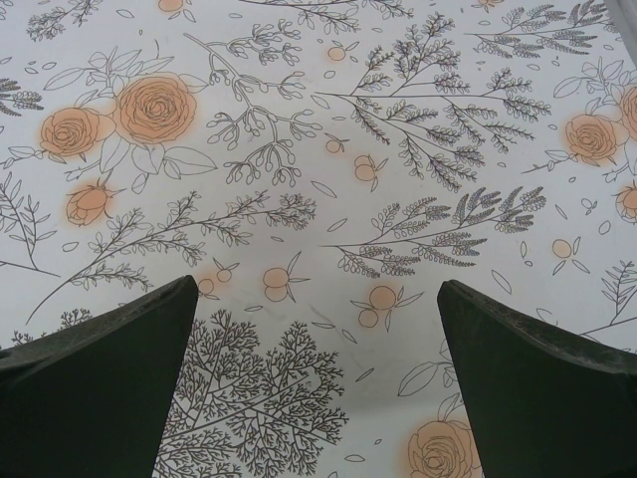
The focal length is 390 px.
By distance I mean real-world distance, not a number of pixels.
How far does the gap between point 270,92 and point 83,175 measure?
0.320ft

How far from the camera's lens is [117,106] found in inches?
7.53

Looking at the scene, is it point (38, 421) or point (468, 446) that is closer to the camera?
point (38, 421)

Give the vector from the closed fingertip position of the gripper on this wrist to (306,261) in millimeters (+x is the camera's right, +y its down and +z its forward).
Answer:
(-5, -8, 26)

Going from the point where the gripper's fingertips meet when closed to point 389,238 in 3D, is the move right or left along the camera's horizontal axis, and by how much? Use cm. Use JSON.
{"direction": "right", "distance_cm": 3.4}

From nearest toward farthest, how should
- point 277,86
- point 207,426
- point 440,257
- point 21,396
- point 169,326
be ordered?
1. point 21,396
2. point 169,326
3. point 207,426
4. point 440,257
5. point 277,86

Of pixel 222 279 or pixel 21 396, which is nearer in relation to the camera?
pixel 21 396

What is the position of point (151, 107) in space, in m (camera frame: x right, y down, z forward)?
(-0.083, -0.064, 0.192)

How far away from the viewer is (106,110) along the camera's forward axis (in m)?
0.190

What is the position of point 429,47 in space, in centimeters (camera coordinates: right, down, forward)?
(5.9, -10.3, 21.1)

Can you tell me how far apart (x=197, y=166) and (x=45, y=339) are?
112mm

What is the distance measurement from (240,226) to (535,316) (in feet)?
0.456

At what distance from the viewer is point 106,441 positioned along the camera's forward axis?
90mm

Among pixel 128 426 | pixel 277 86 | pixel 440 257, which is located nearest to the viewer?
pixel 128 426

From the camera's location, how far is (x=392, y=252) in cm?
17.9

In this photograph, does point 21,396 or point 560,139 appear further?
point 560,139

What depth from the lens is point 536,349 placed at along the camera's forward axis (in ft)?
0.274

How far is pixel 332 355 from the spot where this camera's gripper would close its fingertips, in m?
0.035

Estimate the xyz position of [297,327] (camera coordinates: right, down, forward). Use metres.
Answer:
(-0.010, 0.038, 0.167)

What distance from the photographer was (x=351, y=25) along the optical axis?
212 millimetres

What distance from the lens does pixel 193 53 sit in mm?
202

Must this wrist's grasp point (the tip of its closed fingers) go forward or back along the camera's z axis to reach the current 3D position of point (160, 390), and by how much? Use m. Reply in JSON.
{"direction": "back", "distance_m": 0.030}

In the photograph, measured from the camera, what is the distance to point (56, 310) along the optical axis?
164 mm

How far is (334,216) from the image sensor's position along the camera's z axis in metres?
0.182

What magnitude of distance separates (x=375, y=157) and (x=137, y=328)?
0.131 metres

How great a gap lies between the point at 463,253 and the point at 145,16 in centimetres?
20.4

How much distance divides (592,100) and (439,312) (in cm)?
15.0
